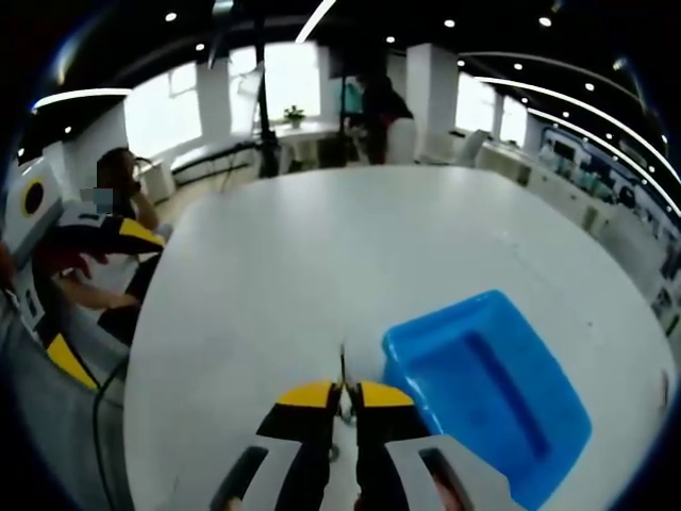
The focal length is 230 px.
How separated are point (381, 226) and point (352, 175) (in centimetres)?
28.4

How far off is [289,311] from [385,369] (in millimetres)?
114

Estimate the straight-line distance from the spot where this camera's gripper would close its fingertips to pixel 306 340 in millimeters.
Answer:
82

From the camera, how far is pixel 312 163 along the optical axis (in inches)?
98.86

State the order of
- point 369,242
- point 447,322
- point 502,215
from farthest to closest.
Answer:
point 502,215 → point 369,242 → point 447,322

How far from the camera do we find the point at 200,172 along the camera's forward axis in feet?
10.28

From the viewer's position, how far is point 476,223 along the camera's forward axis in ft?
1.23

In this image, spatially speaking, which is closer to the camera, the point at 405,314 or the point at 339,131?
the point at 405,314

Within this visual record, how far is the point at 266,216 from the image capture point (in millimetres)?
384

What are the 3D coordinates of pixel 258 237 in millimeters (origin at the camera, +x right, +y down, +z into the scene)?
(-133, -52, 331)

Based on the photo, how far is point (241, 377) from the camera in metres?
0.17

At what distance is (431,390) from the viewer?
156mm

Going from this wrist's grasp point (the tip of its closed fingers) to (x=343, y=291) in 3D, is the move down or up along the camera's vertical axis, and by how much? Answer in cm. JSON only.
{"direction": "up", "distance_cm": 4.0}

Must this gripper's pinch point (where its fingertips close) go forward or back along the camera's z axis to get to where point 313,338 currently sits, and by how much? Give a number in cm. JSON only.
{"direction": "forward", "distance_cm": 7.5}

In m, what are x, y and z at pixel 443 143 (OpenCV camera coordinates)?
(1.535, -1.983, 2.834)

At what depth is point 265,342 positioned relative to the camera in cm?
19.5

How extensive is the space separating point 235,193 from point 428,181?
50.5 cm

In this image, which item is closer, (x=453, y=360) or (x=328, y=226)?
(x=453, y=360)

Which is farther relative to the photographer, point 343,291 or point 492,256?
point 492,256

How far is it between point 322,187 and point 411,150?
1552 millimetres

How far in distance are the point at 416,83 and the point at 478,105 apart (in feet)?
5.85

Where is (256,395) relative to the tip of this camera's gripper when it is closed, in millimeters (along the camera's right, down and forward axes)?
(-75, 39, 29)

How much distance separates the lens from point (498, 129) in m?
3.37

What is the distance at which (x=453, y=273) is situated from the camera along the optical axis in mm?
268

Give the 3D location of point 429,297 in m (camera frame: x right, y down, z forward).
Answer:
(0.095, 0.029, 0.237)

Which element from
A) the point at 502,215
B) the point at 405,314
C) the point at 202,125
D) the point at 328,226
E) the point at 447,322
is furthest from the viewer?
the point at 202,125

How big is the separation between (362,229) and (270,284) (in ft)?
0.55
